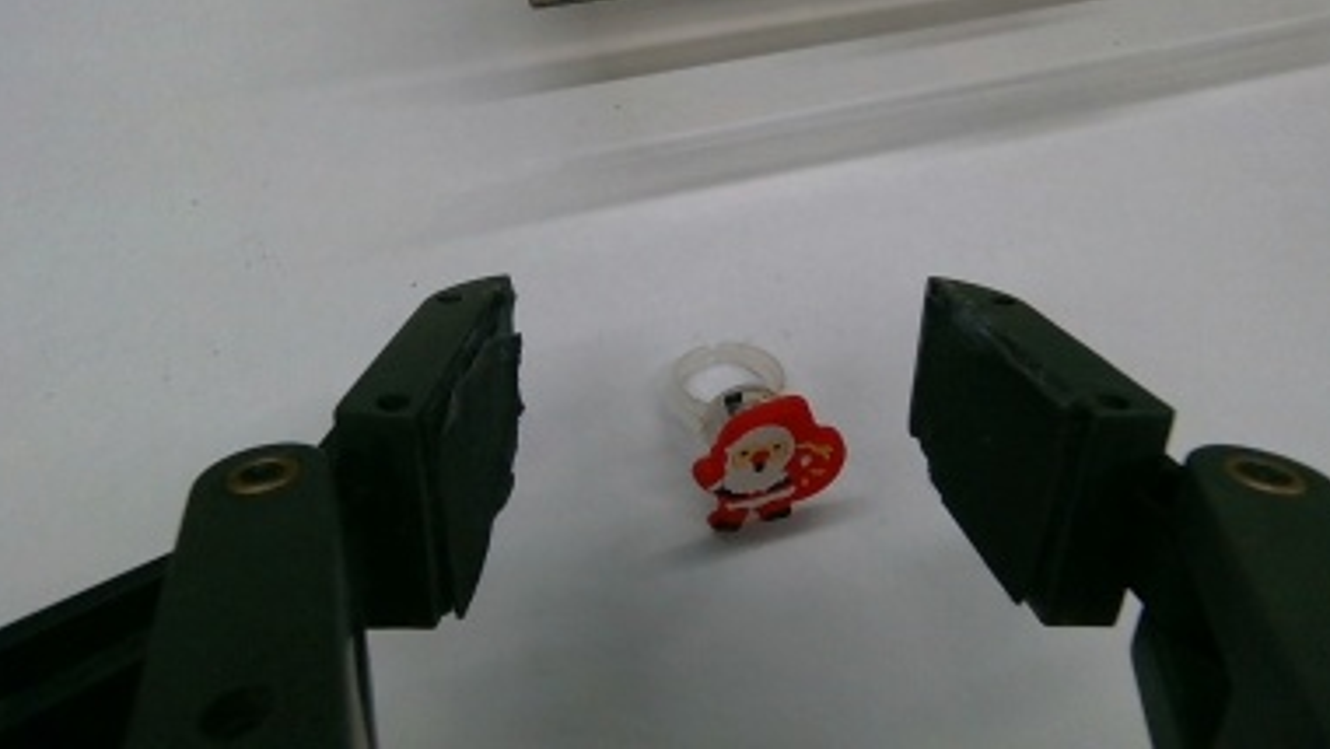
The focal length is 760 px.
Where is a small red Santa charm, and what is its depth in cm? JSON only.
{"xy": [775, 460], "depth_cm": 11.8}
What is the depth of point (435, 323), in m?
0.090
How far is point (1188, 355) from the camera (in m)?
0.149
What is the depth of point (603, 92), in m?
0.185
